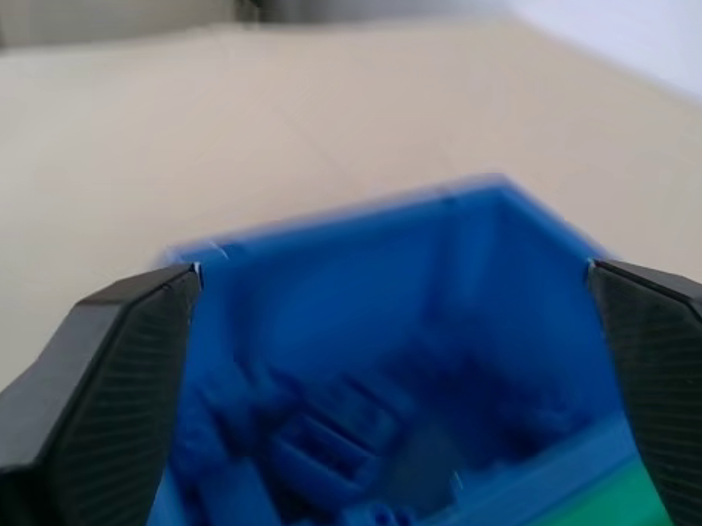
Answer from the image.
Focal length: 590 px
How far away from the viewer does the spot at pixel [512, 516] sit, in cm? About 12.8 cm.
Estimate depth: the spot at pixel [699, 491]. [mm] About 70 mm.
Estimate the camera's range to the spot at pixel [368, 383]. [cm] About 23.3 cm.
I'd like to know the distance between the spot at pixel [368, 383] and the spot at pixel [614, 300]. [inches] About 5.9 in.
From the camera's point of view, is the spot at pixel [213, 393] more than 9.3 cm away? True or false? True.
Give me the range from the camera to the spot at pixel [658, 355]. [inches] About 3.1 in.
